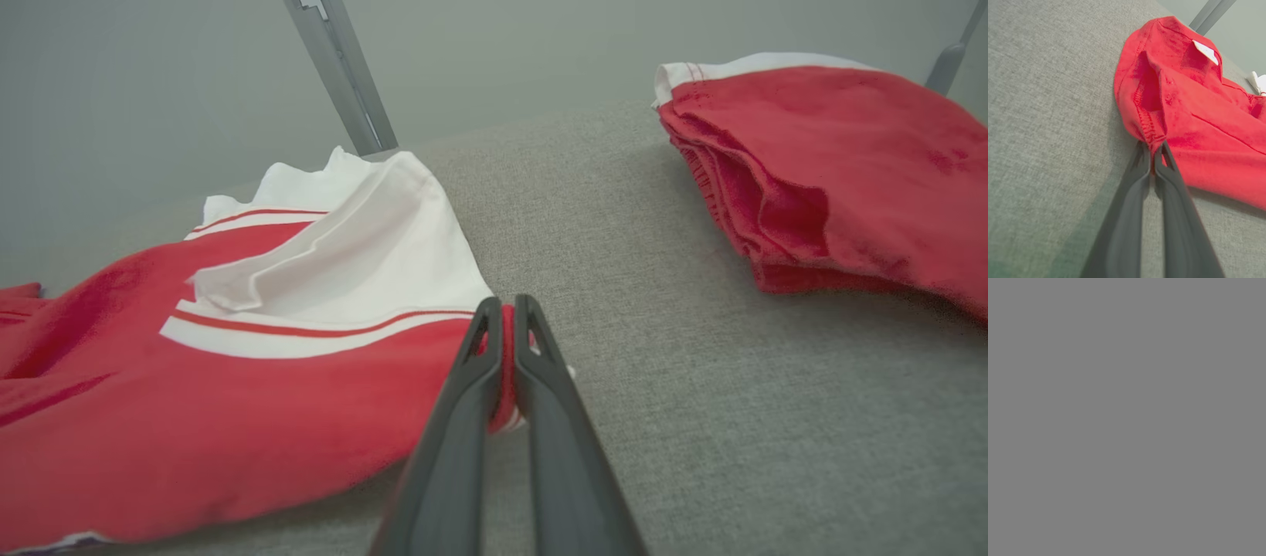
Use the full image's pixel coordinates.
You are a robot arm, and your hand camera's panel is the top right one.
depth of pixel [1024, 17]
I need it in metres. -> I'd say 0.13 metres.
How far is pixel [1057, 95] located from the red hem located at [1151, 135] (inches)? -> Somewhere around 2 inches.
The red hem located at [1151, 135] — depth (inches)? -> Estimated at 4 inches.
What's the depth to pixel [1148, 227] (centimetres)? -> 10 centimetres from the camera.
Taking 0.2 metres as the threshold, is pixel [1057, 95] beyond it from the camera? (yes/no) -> no
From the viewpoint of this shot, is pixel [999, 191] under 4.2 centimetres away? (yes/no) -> no
